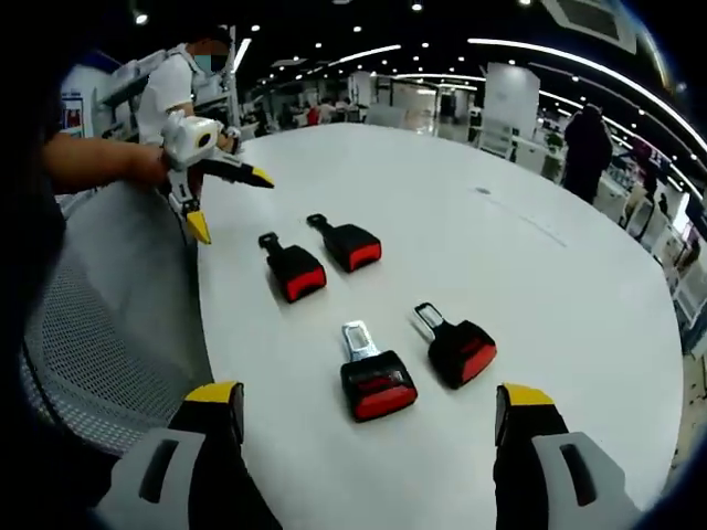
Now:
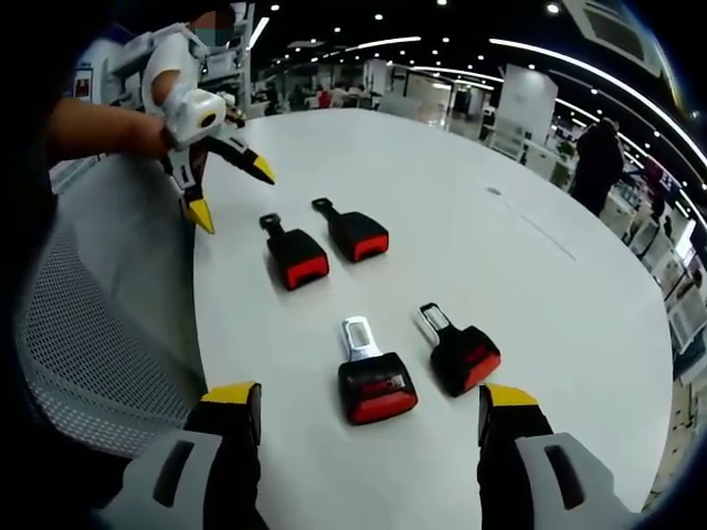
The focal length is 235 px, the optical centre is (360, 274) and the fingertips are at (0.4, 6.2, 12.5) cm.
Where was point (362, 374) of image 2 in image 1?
[362, 373]
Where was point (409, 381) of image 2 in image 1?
[407, 376]
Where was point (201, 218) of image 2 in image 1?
[199, 230]
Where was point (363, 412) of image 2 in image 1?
[366, 408]
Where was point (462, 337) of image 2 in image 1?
[456, 331]
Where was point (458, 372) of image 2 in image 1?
[456, 365]
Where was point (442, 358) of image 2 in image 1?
[439, 353]
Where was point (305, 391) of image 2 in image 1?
[310, 393]
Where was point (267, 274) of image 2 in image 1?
[269, 289]
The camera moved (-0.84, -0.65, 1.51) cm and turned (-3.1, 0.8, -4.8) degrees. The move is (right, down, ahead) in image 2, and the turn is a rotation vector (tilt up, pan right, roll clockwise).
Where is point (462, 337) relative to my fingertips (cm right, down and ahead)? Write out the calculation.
Match in image 1: (456, 331)
Lens distortion: too large to triangulate
Estimated depth ≈ 18.7 cm
Right of the camera ≈ 8.9 cm
Down from the camera ≈ 5.5 cm
Offset = (right, down, depth) − fingertips = (8.9, 5.5, 18.7) − (0.4, 6.2, 12.5) = (8.5, -0.7, 6.2) cm
Between the fingers? no
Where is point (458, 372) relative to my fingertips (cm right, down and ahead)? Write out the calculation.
Match in image 1: (456, 365)
Lens distortion: too large to triangulate
Estimated depth ≈ 16.6 cm
Right of the camera ≈ 7.9 cm
Down from the camera ≈ 7.9 cm
Offset = (right, down, depth) − fingertips = (7.9, 7.9, 16.6) − (0.4, 6.2, 12.5) = (7.5, 1.7, 4.1) cm
Between the fingers? no
